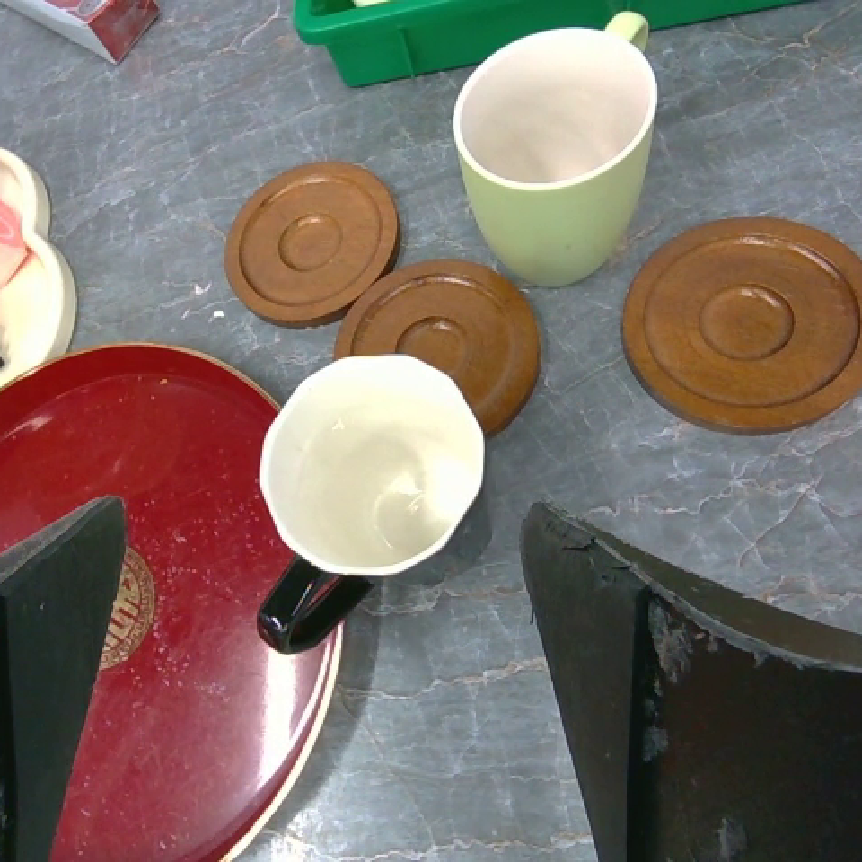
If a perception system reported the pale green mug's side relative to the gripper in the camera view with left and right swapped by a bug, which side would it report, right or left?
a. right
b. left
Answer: b
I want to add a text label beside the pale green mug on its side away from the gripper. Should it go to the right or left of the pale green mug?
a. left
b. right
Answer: b
